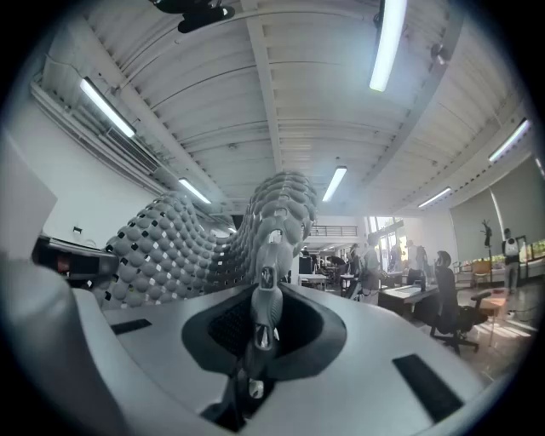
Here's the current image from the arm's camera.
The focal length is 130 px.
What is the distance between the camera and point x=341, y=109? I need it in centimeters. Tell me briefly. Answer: Point x=341, y=109 has a depth from the camera of 120.0 centimeters.
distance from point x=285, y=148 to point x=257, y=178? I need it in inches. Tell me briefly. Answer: Straight-line distance, point x=285, y=148 to point x=257, y=178: 42.6 inches.
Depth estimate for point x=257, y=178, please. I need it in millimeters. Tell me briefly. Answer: Point x=257, y=178 is at a depth of 2901 millimeters.
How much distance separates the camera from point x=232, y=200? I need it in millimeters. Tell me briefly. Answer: From the lens, point x=232, y=200 is about 4052 millimeters away.
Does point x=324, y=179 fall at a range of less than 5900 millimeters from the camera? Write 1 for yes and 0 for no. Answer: 1
